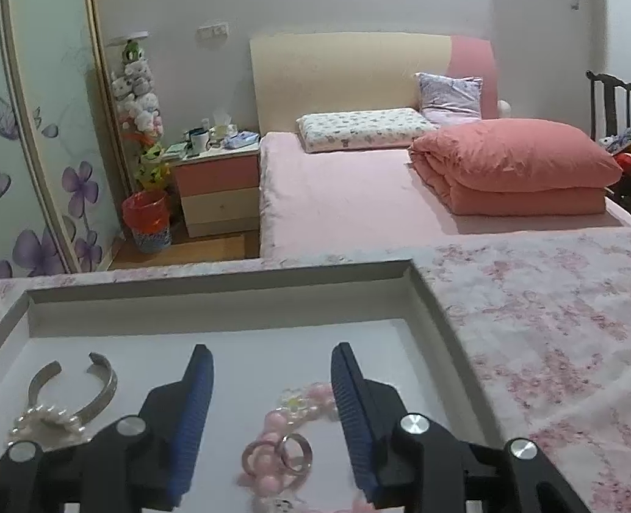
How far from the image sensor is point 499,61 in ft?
6.502

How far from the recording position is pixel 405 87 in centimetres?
196.1

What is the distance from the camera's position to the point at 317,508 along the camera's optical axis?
14.2 cm

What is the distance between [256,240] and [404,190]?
0.914 metres

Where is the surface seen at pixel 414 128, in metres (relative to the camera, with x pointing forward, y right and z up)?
(1.678, 0.479, 0.604)

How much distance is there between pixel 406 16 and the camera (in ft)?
5.992

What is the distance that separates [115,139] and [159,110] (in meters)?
0.316

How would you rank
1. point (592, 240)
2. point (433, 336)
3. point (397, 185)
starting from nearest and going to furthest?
point (433, 336), point (592, 240), point (397, 185)

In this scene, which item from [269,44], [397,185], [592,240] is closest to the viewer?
[592,240]

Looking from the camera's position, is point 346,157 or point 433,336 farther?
point 346,157

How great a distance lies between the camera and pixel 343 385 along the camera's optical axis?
10.5cm

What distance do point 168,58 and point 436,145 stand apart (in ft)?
5.108

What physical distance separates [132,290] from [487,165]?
3.373 ft

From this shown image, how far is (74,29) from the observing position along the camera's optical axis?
54.75 inches

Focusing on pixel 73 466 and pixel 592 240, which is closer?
pixel 73 466

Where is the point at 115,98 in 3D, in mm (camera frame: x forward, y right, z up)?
(1681, -1048, 866)

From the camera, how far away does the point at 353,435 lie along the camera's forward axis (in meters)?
0.088

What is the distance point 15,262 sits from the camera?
1056 mm

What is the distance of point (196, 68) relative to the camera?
6.082ft

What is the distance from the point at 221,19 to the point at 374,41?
861 mm

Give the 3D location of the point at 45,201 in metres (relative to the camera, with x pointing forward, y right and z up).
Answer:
(1.258, -1.115, 0.240)

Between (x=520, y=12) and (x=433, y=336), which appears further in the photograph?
(x=520, y=12)

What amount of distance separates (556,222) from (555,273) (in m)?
0.960
